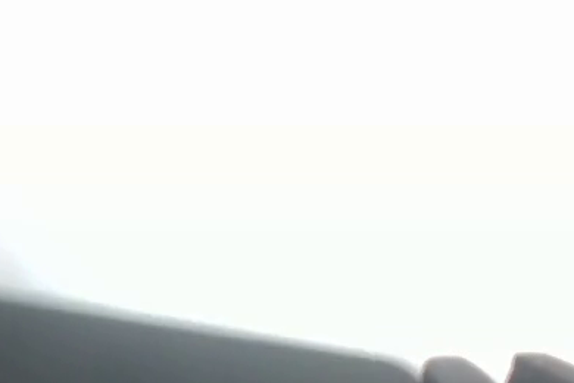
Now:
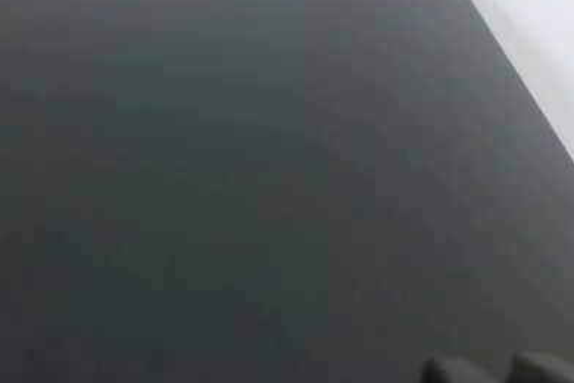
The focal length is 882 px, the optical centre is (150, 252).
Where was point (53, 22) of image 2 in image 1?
out of view
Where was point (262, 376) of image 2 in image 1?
out of view
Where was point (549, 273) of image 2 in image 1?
out of view
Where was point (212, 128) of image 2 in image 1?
out of view
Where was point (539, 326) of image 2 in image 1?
out of view
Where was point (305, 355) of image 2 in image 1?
out of view
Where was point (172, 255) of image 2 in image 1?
out of view
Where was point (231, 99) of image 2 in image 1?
out of view
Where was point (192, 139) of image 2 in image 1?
out of view
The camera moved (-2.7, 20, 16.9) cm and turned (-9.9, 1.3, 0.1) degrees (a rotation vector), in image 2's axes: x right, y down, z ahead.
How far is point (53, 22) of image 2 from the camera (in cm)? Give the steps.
Same point in image 1: out of view, so can't triangulate
Depth ≈ 44.0 cm
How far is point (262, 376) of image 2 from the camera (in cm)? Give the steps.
Same point in image 1: out of view, so can't triangulate
Depth ≈ 28.6 cm
